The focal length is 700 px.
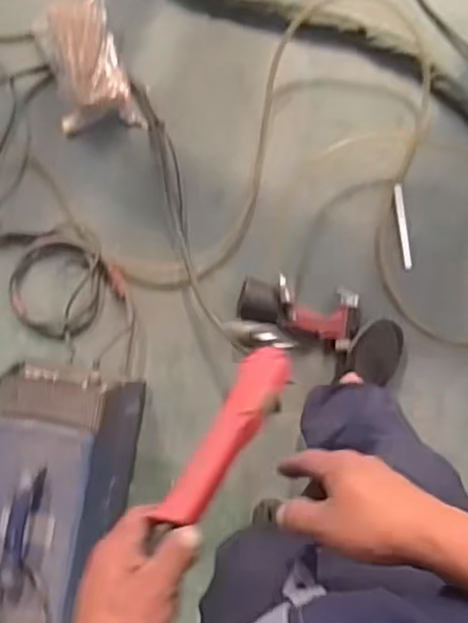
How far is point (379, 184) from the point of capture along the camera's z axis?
4.676ft

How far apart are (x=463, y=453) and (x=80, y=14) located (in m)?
1.17

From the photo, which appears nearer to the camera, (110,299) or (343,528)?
(343,528)

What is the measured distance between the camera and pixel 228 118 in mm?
1453

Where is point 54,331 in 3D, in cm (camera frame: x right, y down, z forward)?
(-36.5, 4.2, 142.0)

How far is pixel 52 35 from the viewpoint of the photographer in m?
1.47

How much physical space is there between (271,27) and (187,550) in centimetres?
120.0

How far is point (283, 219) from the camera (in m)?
1.44

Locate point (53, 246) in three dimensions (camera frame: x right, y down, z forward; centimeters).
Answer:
(-37.3, -13.4, 145.1)

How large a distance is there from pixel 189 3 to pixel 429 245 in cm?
69.6

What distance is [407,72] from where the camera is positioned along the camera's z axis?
142.8 centimetres

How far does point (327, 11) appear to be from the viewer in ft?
4.59

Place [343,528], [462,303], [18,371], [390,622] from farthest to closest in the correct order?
[462,303] > [18,371] > [343,528] > [390,622]

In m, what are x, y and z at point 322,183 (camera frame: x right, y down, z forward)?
(0.177, -0.256, 1.418)

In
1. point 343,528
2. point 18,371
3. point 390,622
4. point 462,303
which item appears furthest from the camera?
point 462,303

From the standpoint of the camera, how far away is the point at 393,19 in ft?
4.62

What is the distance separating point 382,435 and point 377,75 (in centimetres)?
81.5

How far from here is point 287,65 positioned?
4.714ft

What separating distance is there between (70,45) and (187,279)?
525 mm

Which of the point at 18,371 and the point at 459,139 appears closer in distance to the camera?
the point at 18,371

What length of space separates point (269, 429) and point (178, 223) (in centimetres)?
45.7

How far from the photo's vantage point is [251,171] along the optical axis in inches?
57.10

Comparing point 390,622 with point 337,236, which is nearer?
point 390,622
